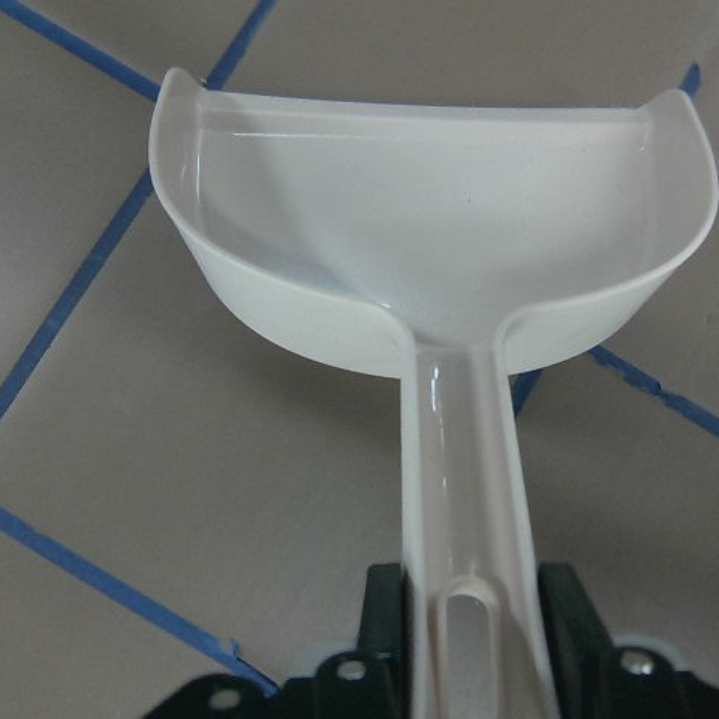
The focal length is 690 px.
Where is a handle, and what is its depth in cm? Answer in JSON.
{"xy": [474, 433], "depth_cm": 18.2}
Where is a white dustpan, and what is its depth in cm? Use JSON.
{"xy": [447, 250], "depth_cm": 29.2}
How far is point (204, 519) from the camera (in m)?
0.373
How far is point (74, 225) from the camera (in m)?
0.385
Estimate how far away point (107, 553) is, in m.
0.369
